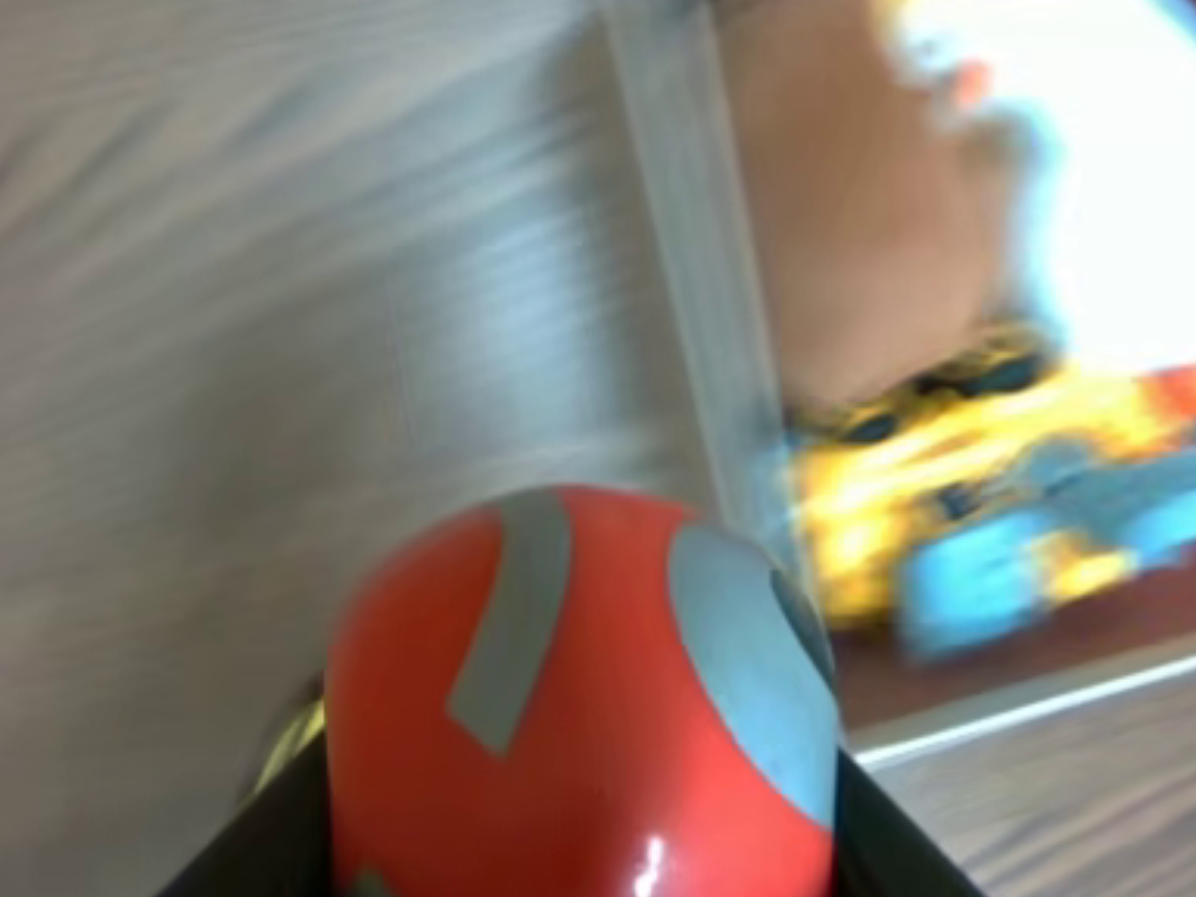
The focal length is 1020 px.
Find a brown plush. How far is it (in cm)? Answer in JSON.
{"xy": [876, 172], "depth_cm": 23.0}
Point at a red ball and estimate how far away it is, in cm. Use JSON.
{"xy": [587, 714], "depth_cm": 6.9}
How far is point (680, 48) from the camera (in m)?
0.23
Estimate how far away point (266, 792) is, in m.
0.08
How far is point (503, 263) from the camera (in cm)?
29.6
